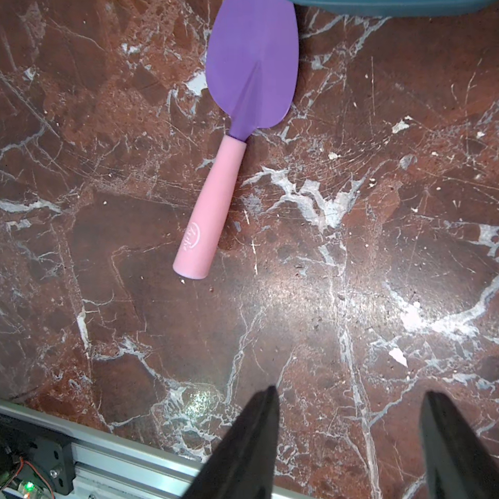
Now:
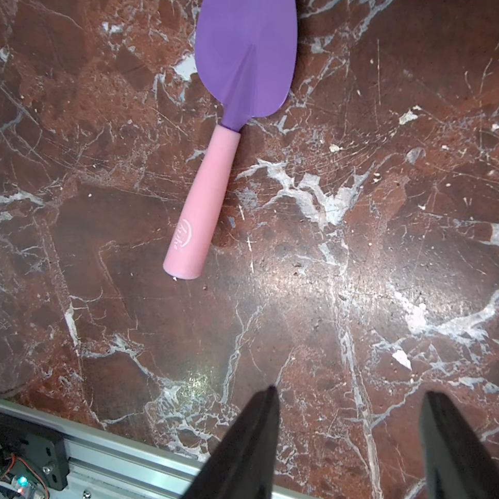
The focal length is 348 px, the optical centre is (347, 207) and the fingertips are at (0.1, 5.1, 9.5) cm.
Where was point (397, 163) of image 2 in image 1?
[391, 169]
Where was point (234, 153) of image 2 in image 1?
[240, 162]
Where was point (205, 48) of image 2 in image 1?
[215, 65]
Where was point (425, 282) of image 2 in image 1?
[418, 281]
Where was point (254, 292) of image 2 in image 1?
[257, 293]
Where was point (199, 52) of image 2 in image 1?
[209, 69]
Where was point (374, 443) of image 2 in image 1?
[373, 441]
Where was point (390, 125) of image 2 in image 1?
[384, 134]
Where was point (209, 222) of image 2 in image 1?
[216, 226]
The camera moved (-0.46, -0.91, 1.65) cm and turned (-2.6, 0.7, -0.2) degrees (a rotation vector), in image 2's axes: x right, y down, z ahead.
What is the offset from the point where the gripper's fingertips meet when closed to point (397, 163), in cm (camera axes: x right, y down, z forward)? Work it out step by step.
Same point in image 1: (391, 169)
Lens distortion: small
Without the rotation = (391, 169) rotated by (2.6, -0.7, 0.2) degrees = (387, 153)
Shift in x = 387 − 397 = -10 px
Pixels from centre = 387 − 347 = 40 px
Depth = (focal length × move right − pixels from centre × move ahead) ÷ shift = (348 × (-0.46) − 40 × 1.65) ÷ (-10) = (-160.08 − 66) ÷ (-10) = -226.08 ÷ (-10) = 22.6 cm
Right of the camera ≈ 3.2 cm
Down from the camera ≈ -2.7 cm
Offset = (right, down, depth) − fingertips = (3.2, -2.7, 22.6) − (0.1, 5.1, 9.5) = (3.1, -7.8, 13.1) cm
Between the fingers? no
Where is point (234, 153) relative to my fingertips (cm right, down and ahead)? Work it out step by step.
Same point in image 1: (240, 162)
Lens distortion: small
Without the rotation = (240, 162) rotated by (2.6, -0.7, 0.2) degrees = (235, 145)
Shift in y = 145 − 153 = -8 px, too small to triangulate
Depth by eye ≈ 24.0 cm
Right of the camera ≈ -7.8 cm
Down from the camera ≈ -3.4 cm
Offset = (right, down, depth) − fingertips = (-7.8, -3.4, 24.0) − (0.1, 5.1, 9.5) = (-7.9, -8.5, 14.5) cm
Between the fingers? no
